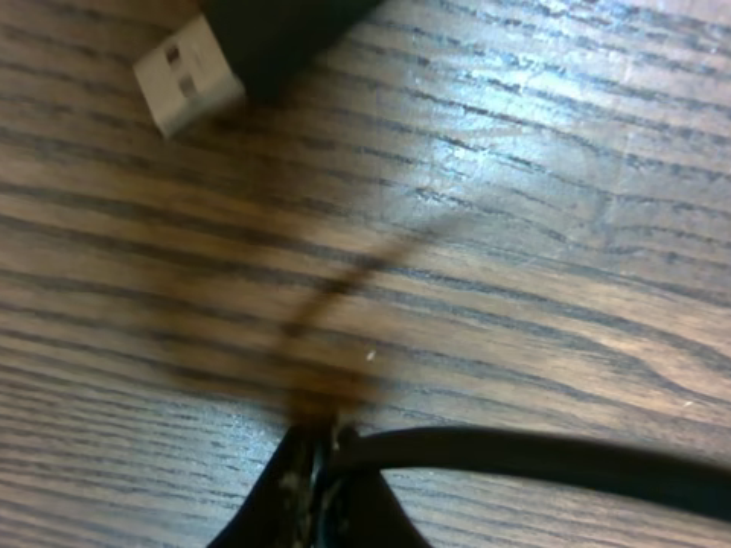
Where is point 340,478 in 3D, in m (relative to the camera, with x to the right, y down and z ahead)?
(-0.004, 0.031, 0.075)

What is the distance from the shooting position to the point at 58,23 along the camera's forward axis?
0.07m

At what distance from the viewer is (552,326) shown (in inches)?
3.53

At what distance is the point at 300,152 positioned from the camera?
3.04 inches

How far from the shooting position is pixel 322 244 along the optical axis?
0.270ft

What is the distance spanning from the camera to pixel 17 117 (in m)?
0.07

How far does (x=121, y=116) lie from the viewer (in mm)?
74

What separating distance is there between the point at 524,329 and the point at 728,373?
40 mm

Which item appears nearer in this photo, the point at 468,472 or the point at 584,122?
the point at 584,122

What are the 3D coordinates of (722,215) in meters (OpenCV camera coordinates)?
(0.058, -0.010, 0.084)

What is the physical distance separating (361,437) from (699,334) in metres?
0.06

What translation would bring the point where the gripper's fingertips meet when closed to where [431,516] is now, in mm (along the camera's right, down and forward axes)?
(22, 16, 8)

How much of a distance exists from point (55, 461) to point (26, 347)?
26 mm

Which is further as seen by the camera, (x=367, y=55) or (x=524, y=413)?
(x=524, y=413)

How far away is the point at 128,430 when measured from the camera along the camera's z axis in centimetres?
9.3

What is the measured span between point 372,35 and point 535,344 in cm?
5.9

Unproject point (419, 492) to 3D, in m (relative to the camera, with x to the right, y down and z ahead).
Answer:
(0.011, 0.044, 0.101)

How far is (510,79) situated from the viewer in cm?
7.5

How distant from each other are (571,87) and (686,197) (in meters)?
0.03

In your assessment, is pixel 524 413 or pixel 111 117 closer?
pixel 111 117

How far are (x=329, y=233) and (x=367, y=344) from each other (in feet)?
0.07

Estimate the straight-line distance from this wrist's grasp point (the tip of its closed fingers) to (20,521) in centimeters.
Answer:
6.9

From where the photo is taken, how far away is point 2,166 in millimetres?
75

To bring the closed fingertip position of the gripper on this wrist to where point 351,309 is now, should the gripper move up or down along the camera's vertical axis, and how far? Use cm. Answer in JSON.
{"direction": "up", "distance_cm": 2.8}

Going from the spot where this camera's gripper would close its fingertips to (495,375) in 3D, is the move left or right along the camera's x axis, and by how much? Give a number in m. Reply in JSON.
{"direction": "right", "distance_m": 0.032}
